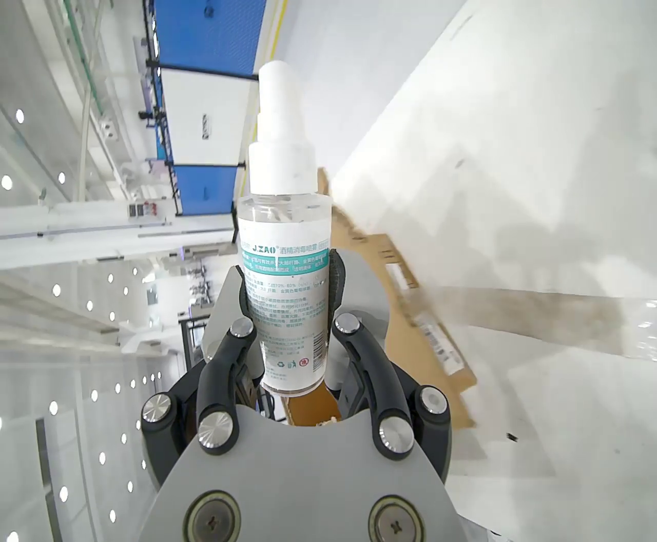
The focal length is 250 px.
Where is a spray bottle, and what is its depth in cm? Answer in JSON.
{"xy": [284, 219], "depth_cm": 8.9}
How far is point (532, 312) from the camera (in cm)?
22.3
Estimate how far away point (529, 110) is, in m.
0.20
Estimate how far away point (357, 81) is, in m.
1.37
